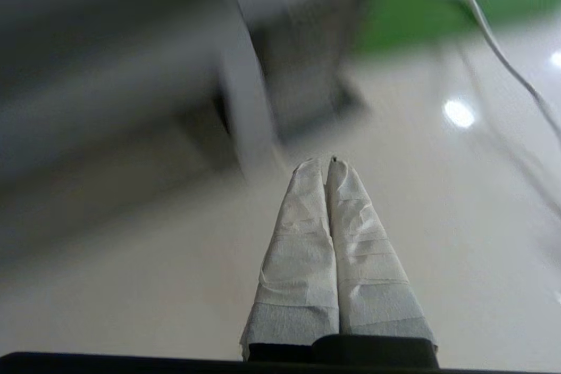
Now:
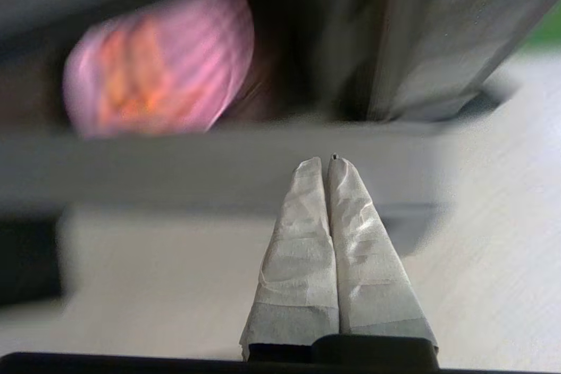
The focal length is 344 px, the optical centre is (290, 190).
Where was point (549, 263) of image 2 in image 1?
[421, 229]
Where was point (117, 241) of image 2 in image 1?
[34, 312]
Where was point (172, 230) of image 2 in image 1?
[93, 285]
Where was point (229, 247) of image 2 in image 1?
[155, 286]
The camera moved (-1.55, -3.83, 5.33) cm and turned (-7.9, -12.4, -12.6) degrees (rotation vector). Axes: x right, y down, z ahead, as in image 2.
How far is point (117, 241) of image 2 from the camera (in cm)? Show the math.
Same point in image 1: (34, 312)
Lens distortion: small
Without the rotation = (34, 312) rotated by (7.9, 12.4, 12.6) degrees = (127, 208)
Disparity in y = 208 - 241 = -33 px
Pixels from centre = 208 - 190 = 18 px
Depth = (focal length × move down - pixels from centre × move ahead) / disparity = (344 × (-3.83) - 18 × 5.33) / (-33) = (-1317.52 - 95.94) / (-33) = -1413.46 / (-33) = 42.8 cm
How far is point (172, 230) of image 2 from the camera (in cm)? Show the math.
Same point in image 1: (93, 285)
Lens distortion: small
Without the rotation = (93, 285) rotated by (7.9, 12.4, 12.6) degrees = (176, 197)
Disparity in y = 197 - 230 = -33 px
Pixels from centre = 197 - 190 = 7 px
Depth = (focal length × move down - pixels from centre × move ahead) / disparity = (344 × (-3.83) - 7 × 5.33) / (-33) = (-1317.52 - 37.31) / (-33) = -1354.83 / (-33) = 41.1 cm
